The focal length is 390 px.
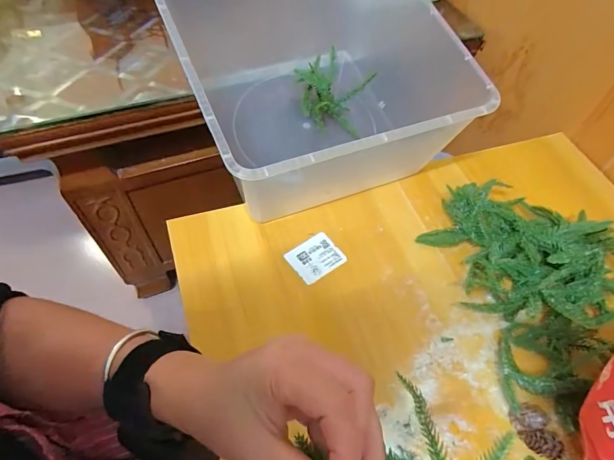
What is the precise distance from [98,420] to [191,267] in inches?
7.09

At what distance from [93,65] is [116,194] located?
0.662ft

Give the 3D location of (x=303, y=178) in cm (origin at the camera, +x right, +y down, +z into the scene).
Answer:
(-0.3, -6.4, 49.4)

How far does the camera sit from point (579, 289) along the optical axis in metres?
0.389

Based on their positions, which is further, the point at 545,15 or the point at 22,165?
the point at 22,165

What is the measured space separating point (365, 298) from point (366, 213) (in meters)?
0.119

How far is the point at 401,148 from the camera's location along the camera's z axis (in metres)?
0.482

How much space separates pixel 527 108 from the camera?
0.690 meters

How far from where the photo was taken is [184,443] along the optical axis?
0.246 metres

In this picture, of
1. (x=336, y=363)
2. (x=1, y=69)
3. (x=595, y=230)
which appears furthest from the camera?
(x=1, y=69)

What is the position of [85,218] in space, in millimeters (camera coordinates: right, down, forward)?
(-396, -19, 708)

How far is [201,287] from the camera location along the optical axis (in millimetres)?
425

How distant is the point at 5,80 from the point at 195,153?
26.9cm

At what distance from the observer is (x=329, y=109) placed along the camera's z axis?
0.547 meters

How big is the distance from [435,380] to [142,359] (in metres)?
0.273

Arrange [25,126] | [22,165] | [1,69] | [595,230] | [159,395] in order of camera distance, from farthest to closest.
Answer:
[22,165], [1,69], [25,126], [595,230], [159,395]

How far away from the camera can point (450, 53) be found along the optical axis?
626 millimetres

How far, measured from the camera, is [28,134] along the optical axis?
0.517 meters

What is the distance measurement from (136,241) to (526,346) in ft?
2.305

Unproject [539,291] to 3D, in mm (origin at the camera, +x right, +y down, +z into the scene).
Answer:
(243, 65, 394)

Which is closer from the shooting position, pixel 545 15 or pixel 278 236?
pixel 278 236

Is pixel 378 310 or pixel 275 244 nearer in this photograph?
pixel 378 310

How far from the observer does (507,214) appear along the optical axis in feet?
1.495
